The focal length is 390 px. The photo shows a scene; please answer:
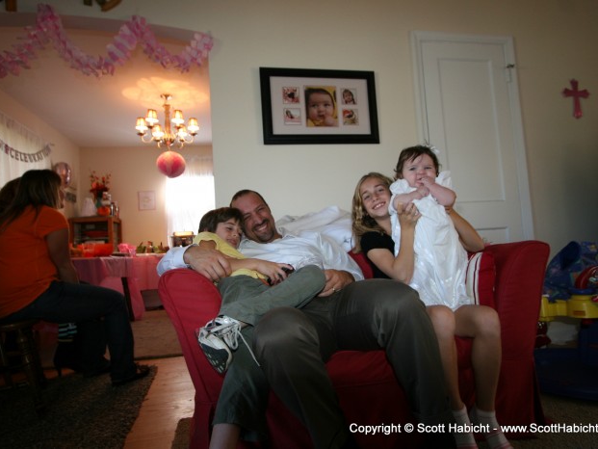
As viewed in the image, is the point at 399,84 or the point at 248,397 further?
the point at 399,84

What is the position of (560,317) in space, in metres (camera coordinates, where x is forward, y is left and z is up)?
(2.89, -1.94, -0.69)

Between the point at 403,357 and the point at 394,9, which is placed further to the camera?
the point at 394,9

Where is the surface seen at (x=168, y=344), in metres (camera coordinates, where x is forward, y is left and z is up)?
(3.45, 1.14, -1.05)

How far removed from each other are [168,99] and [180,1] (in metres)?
2.54

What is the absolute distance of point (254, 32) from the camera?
270cm

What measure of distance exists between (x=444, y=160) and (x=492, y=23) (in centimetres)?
121

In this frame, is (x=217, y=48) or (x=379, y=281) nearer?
(x=379, y=281)

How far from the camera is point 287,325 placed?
3.71 feet

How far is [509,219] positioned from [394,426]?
2.13m

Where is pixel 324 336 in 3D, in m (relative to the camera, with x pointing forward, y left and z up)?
(1.33, -0.08, -0.38)

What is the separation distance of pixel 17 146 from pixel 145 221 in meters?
2.51

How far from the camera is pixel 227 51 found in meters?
2.67

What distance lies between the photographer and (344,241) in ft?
6.68

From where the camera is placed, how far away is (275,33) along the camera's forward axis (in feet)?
8.98

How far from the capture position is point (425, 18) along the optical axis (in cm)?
296

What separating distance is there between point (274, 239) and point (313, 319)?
2.38 feet

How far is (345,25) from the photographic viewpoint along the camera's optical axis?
284cm

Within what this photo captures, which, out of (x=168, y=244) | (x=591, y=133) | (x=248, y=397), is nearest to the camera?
(x=248, y=397)

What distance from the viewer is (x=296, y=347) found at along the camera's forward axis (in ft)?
3.60

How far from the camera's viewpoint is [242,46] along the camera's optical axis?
2.68 meters

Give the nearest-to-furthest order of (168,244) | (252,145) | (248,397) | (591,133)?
(248,397) → (252,145) → (591,133) → (168,244)

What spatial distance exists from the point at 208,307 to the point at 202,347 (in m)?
0.19
